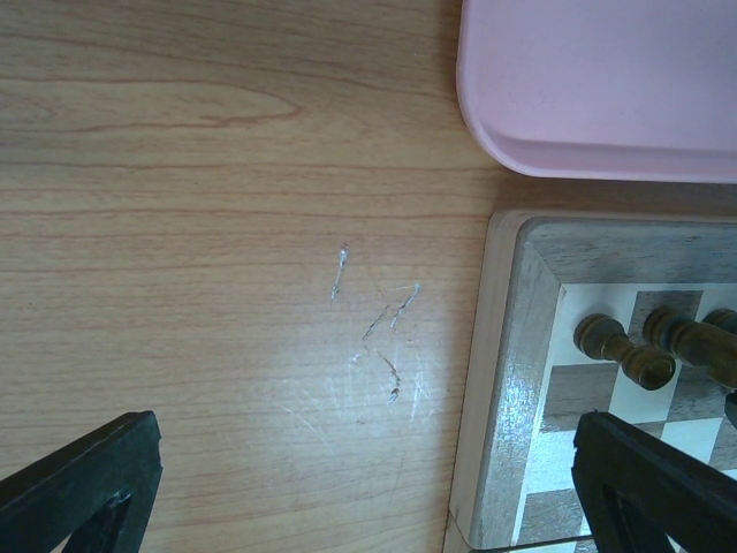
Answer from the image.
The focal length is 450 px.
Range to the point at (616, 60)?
0.163m
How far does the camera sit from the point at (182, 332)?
0.163m
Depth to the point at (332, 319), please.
0.174m
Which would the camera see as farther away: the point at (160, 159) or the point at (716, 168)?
the point at (716, 168)
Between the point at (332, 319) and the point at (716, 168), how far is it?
0.163m
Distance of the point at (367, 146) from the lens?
0.157m
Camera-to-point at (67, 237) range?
0.146m
